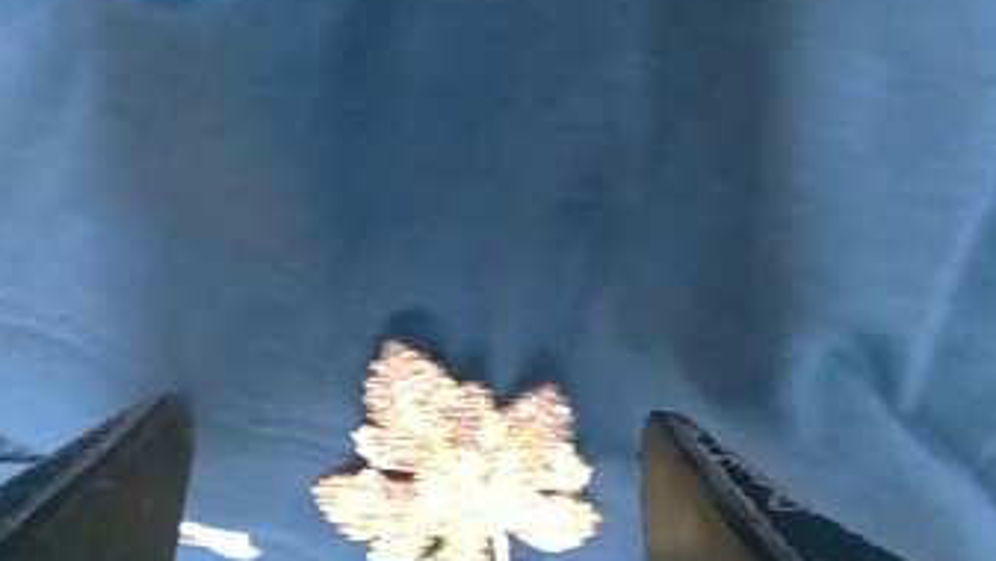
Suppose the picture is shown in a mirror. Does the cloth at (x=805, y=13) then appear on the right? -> no
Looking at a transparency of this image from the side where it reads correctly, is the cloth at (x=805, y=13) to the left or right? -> right
